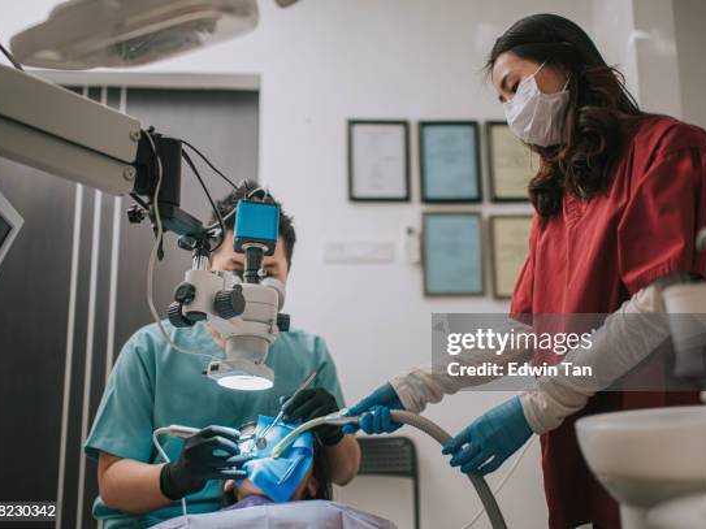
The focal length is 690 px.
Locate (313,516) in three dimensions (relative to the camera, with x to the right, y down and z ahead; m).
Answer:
(-0.06, 0.42, 1.16)

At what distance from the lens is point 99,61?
1.07 metres

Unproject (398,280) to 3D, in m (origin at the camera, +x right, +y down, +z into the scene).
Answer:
(0.16, 0.06, 2.48)

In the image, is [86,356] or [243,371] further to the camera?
[86,356]

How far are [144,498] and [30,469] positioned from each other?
1.20 m

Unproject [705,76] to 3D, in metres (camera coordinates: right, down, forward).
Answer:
(1.09, -0.59, 2.15)

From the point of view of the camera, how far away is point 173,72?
260 centimetres

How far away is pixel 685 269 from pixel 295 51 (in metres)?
2.04

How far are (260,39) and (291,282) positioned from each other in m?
0.94

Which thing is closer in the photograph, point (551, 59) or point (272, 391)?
point (551, 59)

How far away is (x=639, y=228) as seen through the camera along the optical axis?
1.05 metres

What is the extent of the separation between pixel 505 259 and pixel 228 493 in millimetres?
1413

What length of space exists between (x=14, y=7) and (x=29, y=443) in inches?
62.3

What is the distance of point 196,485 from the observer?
52.9 inches

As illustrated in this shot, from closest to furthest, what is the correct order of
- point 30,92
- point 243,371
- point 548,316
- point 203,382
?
point 30,92
point 243,371
point 548,316
point 203,382

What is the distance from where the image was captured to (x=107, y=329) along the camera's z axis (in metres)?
2.52

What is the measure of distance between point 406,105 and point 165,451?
5.20 ft

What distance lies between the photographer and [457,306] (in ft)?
8.11

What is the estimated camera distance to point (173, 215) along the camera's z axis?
1.03 meters

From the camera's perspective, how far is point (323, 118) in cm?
257

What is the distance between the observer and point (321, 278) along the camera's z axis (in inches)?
96.4

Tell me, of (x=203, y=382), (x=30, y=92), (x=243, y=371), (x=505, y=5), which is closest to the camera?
(x=30, y=92)

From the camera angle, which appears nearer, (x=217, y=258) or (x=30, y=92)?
(x=30, y=92)
